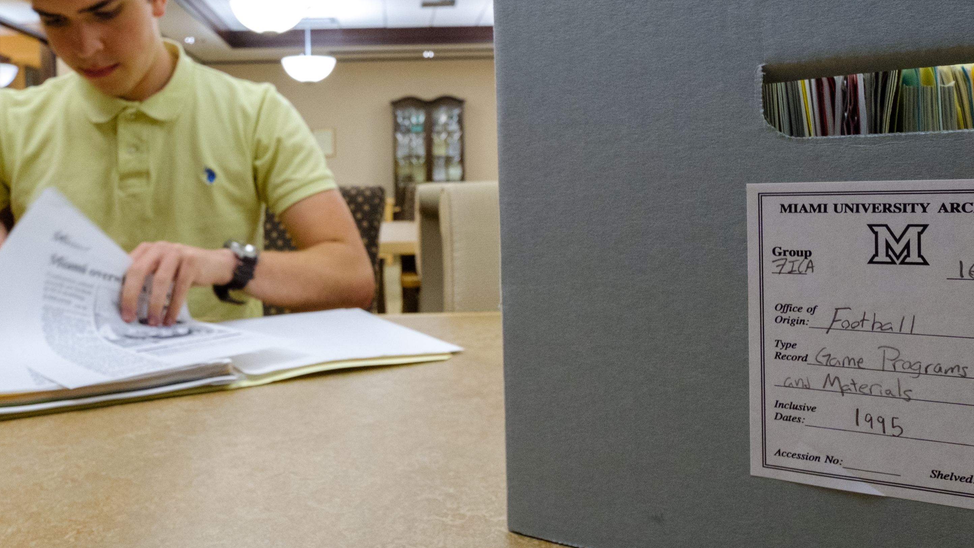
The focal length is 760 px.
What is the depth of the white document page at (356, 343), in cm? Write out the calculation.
Edges: (238, 369), (455, 345)
Physical span ≈ 22.4 cm
Span in pixels = √((455 - 238)² + (369 - 345)²) = 218 px
Distance from the camera = focal length × physical span / span in pixels = 760 × 22.4 / 218 = 78.1 cm
